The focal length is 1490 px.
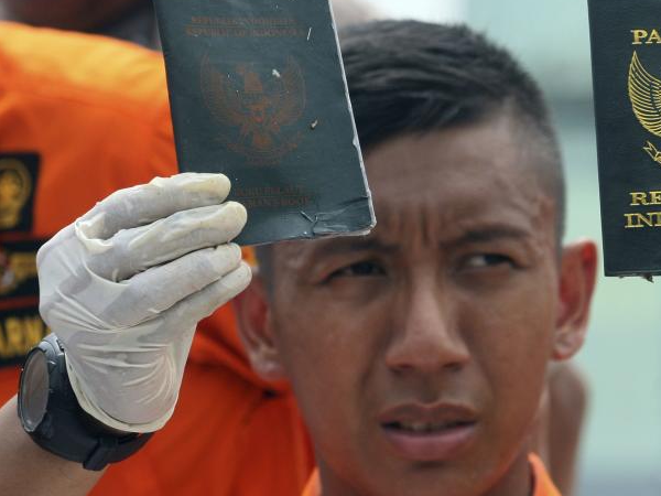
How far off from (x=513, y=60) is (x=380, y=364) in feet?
2.63

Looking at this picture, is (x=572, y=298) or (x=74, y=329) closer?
(x=74, y=329)

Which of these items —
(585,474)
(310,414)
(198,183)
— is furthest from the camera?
(585,474)

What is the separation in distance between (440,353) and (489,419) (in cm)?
18

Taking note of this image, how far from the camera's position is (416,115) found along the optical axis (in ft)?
8.82

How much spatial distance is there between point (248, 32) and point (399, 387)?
2.18 feet

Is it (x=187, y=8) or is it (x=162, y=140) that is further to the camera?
(x=162, y=140)

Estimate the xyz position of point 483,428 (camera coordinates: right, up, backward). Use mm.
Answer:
(264, -311, -2566)

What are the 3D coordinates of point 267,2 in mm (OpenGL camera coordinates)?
(-98, 380, -2321)

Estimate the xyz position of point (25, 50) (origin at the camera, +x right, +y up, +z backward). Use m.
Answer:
(-0.71, 0.46, -3.50)

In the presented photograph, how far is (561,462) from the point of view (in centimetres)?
399

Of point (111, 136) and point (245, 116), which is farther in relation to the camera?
point (111, 136)

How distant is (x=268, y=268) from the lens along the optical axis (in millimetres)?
2845

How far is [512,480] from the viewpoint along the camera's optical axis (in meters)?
2.73

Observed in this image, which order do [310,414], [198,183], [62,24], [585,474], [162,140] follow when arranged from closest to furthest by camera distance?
[198,183]
[310,414]
[162,140]
[62,24]
[585,474]

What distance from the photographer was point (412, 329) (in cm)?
249

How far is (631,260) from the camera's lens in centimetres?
223

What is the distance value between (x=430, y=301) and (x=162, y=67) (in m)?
1.17

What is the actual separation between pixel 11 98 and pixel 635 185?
172cm

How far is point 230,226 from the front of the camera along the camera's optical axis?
7.22ft

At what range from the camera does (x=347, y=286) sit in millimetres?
2625

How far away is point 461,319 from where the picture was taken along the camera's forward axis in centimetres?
256

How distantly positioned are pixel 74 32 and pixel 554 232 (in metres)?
1.62
